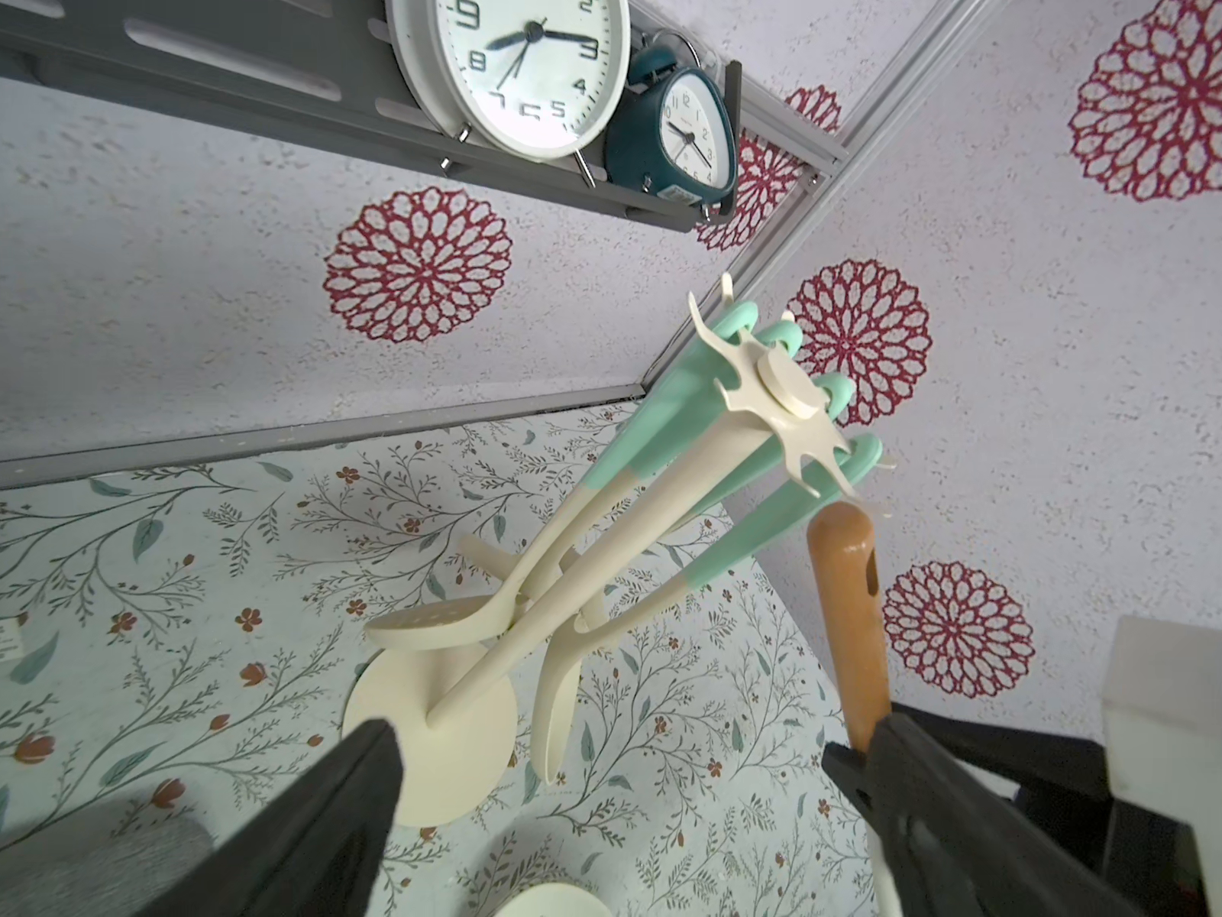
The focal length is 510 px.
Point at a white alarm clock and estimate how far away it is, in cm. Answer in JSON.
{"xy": [512, 68], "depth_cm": 23.8}
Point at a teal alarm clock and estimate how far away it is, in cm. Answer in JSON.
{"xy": [670, 131], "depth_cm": 34.9}
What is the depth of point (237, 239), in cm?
34.6
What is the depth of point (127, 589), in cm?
36.1
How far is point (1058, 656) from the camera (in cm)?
59.8
